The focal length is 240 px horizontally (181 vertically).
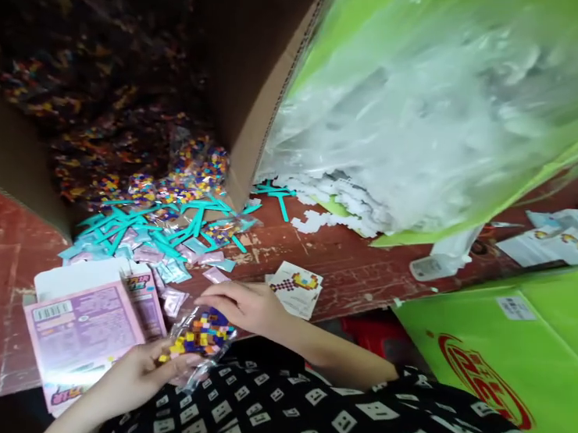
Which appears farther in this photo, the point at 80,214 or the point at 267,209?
the point at 267,209

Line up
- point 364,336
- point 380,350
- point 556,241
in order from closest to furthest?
1. point 556,241
2. point 380,350
3. point 364,336

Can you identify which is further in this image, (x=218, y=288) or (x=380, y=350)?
(x=380, y=350)

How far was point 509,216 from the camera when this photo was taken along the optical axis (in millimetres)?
848

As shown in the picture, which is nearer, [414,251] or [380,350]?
[414,251]

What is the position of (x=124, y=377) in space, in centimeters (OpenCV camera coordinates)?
(-16.1, 21.3, 19.4)

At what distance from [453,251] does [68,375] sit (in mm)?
797

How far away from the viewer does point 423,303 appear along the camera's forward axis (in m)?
0.64

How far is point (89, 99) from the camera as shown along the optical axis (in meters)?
0.44

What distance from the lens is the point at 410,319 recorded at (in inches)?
27.22

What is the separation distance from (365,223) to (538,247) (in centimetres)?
38.8

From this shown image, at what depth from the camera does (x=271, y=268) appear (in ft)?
1.64

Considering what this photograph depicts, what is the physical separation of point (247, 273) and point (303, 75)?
497mm

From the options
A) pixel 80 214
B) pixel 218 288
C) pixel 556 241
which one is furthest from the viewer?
pixel 556 241

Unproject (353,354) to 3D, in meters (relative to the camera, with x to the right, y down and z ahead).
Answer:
(0.076, 0.223, 0.295)

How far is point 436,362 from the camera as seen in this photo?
64.1 centimetres

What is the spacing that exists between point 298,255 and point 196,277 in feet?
0.75

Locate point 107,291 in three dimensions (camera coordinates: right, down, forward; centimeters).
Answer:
(-27.5, 15.0, 31.0)

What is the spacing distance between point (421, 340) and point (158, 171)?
2.823 feet

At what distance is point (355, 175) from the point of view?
618mm

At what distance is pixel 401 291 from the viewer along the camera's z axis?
56.8 cm

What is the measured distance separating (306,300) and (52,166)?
609mm

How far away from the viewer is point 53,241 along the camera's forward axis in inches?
15.16
